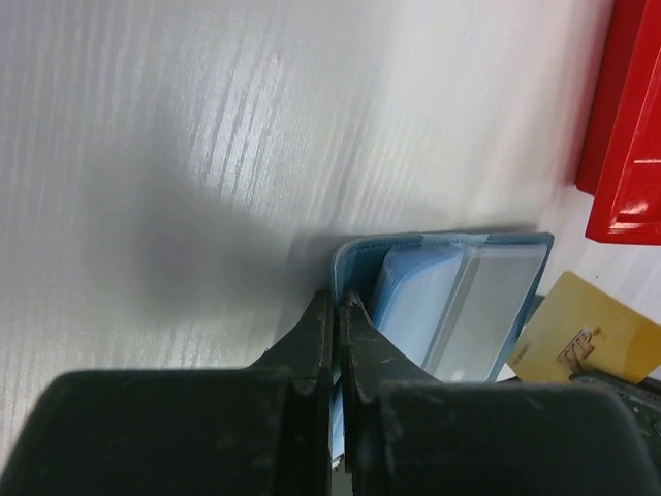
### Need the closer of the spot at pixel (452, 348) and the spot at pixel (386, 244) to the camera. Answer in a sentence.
When the spot at pixel (452, 348) and the spot at pixel (386, 244) are compared by distance to the camera, the closer is the spot at pixel (386, 244).

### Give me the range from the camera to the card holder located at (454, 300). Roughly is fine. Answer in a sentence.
The camera's distance to the card holder located at (454, 300) comes out to 18 centimetres.

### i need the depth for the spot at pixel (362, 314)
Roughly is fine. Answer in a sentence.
Looking through the camera, the spot at pixel (362, 314) is about 12 centimetres away.

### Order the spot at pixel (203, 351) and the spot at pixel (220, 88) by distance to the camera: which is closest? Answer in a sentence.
Of the two, the spot at pixel (203, 351) and the spot at pixel (220, 88), the one nearest the camera is the spot at pixel (220, 88).

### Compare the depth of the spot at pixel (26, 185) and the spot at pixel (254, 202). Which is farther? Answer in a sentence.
When the spot at pixel (26, 185) and the spot at pixel (254, 202) are compared by camera distance, the farther is the spot at pixel (254, 202).

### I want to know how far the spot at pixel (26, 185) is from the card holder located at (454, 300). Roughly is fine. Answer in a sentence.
A straight line from the spot at pixel (26, 185) to the card holder located at (454, 300) would be 16 centimetres long.

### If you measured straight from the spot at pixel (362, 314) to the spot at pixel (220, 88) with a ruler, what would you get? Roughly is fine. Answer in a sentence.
The distance separating the spot at pixel (362, 314) and the spot at pixel (220, 88) is roughly 7 centimetres.

